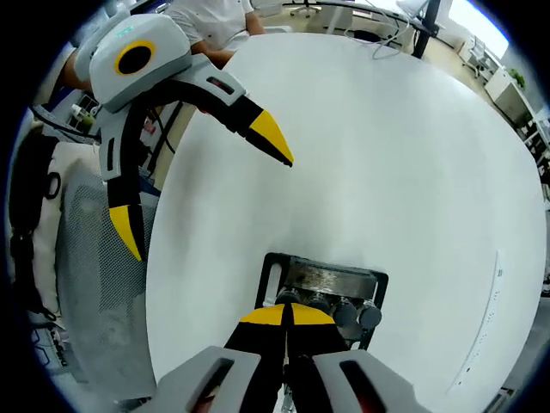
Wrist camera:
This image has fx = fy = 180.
(1) Point column 394, row 345 is how far from the camera in centimetres? No need to be exact.
Solution: 15 centimetres
(2) Could you estimate how much farther point column 343, row 70 is from the camera than point column 185, row 338 in centimetres? No need to be exact.
Solution: 4 centimetres
(3) Could you figure out which of point column 199, row 325 and point column 416, row 289 is farther away?
Solution: point column 199, row 325
(4) What is the direct line distance between point column 416, row 289 and point column 199, row 325 in centimetres? No need to be exact.
Solution: 28 centimetres
(5) Depth of point column 259, row 297 from the viewer in centimetres? No need to be exact.
Solution: 19 centimetres
